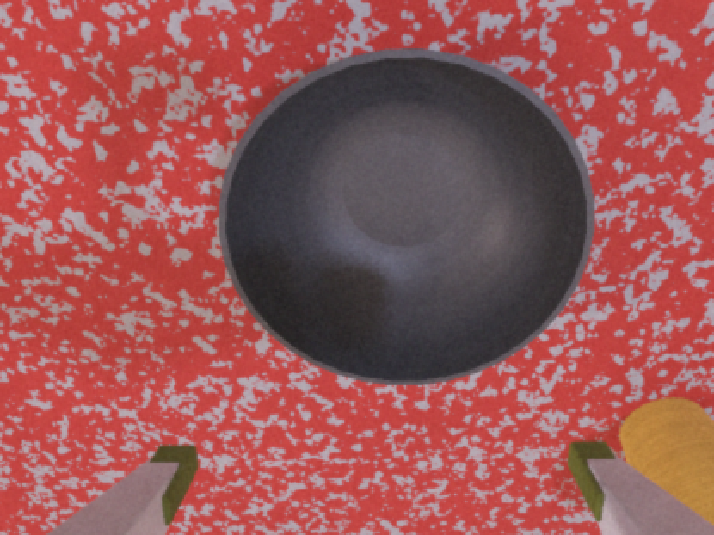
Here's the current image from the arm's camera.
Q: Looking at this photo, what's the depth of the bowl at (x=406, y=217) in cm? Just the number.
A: 27.4
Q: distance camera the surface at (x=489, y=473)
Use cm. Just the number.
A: 37.5
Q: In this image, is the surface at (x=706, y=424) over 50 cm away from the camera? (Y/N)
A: N
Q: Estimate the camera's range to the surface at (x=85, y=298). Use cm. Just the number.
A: 31.8
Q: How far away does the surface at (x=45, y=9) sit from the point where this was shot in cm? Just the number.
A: 24.0
